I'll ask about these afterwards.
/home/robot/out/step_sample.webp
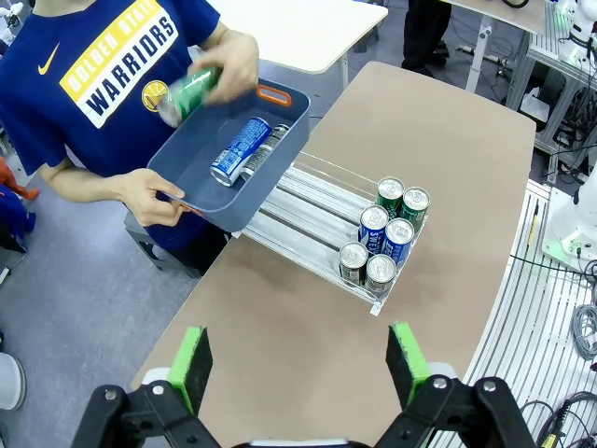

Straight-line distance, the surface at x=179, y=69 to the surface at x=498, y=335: 95cm.
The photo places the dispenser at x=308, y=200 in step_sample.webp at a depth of 79cm.
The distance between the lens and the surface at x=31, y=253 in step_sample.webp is 199cm.
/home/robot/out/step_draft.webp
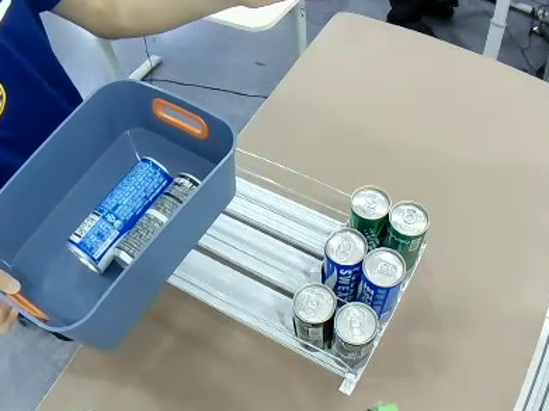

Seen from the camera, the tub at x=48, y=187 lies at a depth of 59cm.
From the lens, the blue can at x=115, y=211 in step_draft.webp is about 57cm away.
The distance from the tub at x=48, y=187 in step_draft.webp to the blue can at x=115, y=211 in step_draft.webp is 10cm.
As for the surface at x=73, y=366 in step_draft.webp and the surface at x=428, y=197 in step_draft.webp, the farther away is the surface at x=428, y=197 in step_draft.webp.
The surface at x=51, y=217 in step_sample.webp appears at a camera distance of 212cm.
